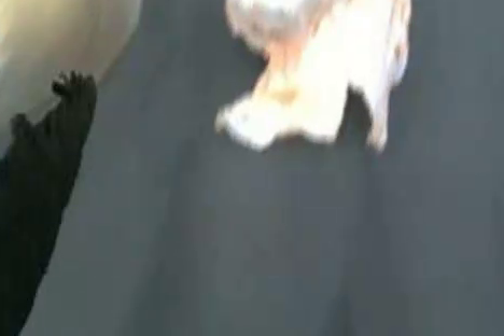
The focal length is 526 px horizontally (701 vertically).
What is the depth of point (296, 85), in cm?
18.0
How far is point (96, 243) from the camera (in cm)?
14.9
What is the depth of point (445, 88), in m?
0.209
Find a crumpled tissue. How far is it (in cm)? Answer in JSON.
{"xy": [317, 35], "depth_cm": 18.0}
